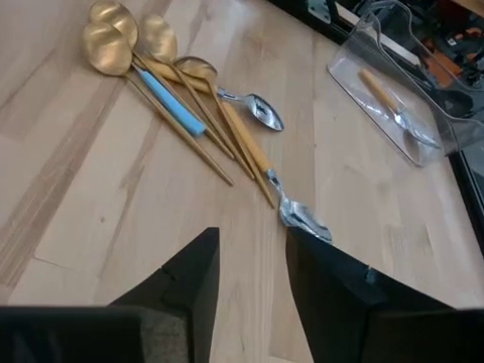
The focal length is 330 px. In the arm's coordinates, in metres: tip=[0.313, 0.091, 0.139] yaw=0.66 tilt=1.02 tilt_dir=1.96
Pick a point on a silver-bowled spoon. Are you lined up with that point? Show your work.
Silver-bowled spoon: pixel (260, 107)
Going straight down, the gripper lands at: (150, 323)
Offset right in the image ~ 0.099 m
Offset up in the image ~ 0.246 m
Image right, in the arm's axes = (cos(yaw), sin(yaw)) = (cos(0.66), sin(0.66)) = (0.790, 0.613)
Image up, in the arm's axes = (-sin(yaw), cos(yaw)) = (-0.613, 0.790)
Move = offset right * image right + offset up * image up = 0.099 * (0.790, 0.613) + 0.246 * (-0.613, 0.790) = (-0.073, 0.255) m
Target = tip + move = (0.313, 0.091) + (-0.073, 0.255) = (0.240, 0.346) m
Distance to move = sqrt((-0.073)**2 + 0.255**2) = 0.265 m
Lined up (within 0.02 m)? 0.265 >= 0.02, so no
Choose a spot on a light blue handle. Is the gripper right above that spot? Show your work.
Light blue handle: pixel (193, 125)
Going straight down, the gripper lands at: (150, 323)
Offset right in the image ~ 0.018 m
Offset up in the image ~ 0.185 m
Image right, in the arm's axes = (cos(yaw), sin(yaw)) = (cos(0.66), sin(0.66)) = (0.790, 0.613)
Image up, in the arm's axes = (-sin(yaw), cos(yaw)) = (-0.613, 0.790)
Move = offset right * image right + offset up * image up = 0.018 * (0.790, 0.613) + 0.185 * (-0.613, 0.790) = (-0.099, 0.157) m
Target = tip + move = (0.313, 0.091) + (-0.099, 0.157) = (0.214, 0.248) m
Distance to move = sqrt((-0.099)**2 + 0.157**2) = 0.186 m
Lined up (within 0.02 m)? 0.186 >= 0.02, so no
